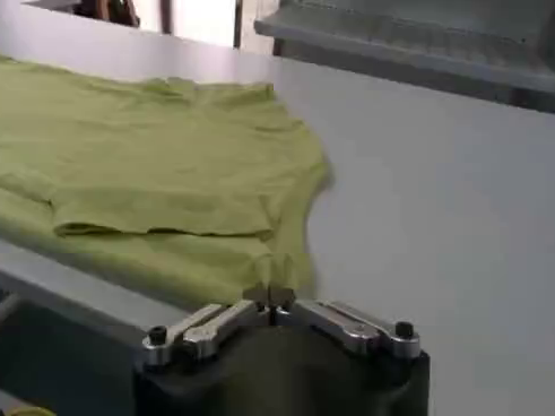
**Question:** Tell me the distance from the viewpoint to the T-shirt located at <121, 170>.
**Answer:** I'd say 347 millimeters.

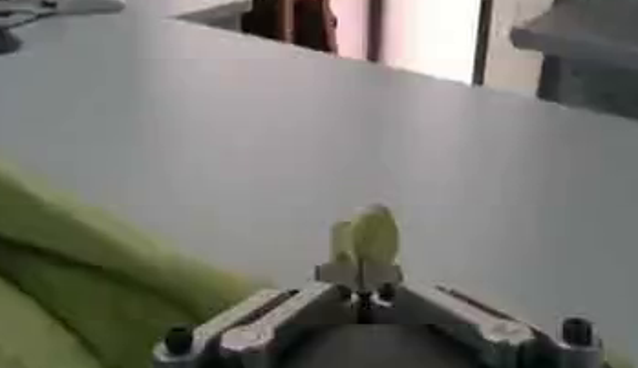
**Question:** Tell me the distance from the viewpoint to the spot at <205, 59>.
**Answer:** I'd say 760 millimeters.

